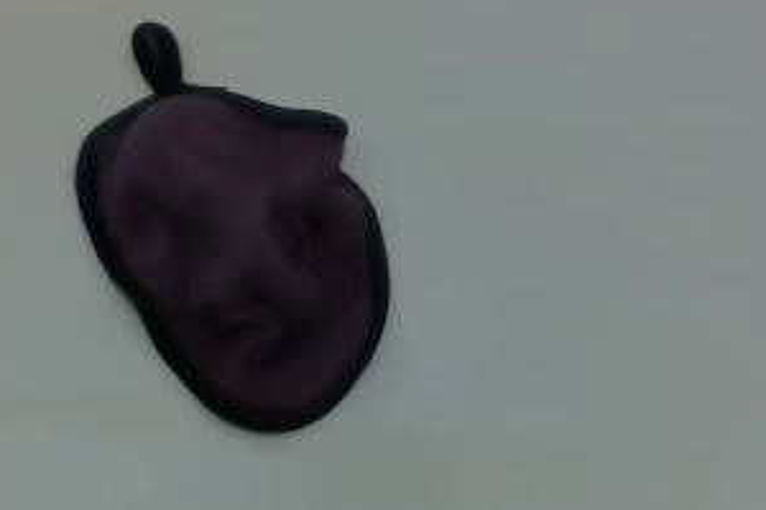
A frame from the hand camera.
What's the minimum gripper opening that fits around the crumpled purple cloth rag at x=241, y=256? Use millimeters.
144 millimeters
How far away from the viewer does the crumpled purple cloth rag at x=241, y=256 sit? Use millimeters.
583 millimeters
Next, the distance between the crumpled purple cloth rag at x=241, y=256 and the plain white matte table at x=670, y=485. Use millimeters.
181 millimeters
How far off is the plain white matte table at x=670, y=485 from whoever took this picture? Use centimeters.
57.6 centimeters
